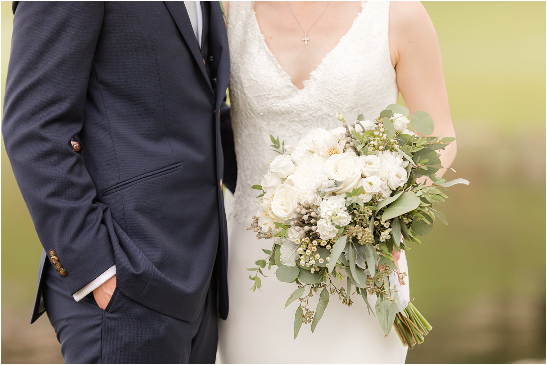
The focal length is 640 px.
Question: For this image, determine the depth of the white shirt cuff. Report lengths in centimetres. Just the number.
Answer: 94.7

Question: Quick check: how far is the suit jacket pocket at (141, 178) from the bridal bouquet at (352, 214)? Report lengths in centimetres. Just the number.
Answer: 33.7

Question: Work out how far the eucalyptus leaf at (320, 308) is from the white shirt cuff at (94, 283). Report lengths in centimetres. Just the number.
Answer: 33.4

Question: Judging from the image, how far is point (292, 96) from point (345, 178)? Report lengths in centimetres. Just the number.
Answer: 31.8

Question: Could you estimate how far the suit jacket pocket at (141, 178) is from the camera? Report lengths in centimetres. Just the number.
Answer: 99.4

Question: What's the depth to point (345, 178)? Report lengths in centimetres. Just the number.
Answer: 87.5

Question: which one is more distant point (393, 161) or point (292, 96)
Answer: point (292, 96)

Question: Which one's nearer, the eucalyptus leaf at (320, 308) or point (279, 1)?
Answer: eucalyptus leaf at (320, 308)

